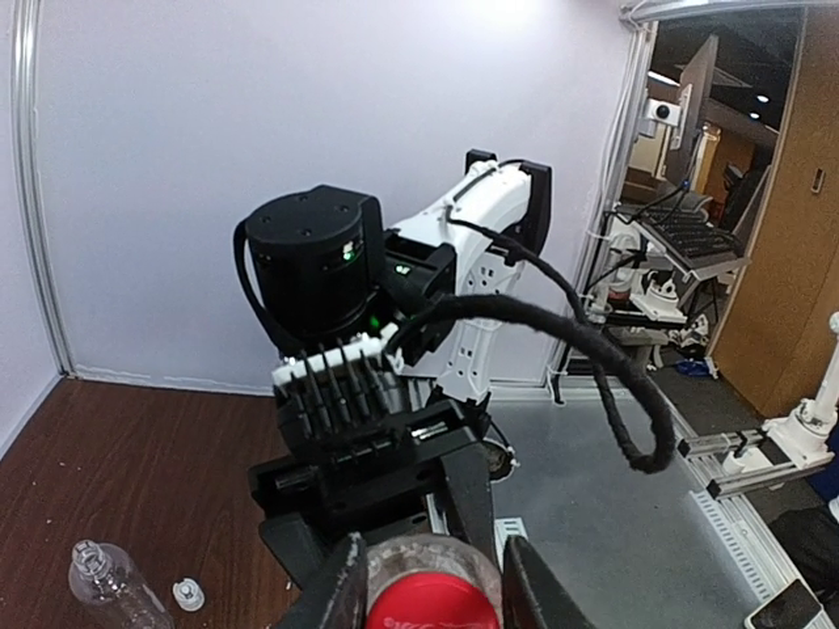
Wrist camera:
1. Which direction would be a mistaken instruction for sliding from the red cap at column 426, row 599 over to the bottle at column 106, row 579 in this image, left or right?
Right
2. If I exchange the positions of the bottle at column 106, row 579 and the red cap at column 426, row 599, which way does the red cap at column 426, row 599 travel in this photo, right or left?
Left
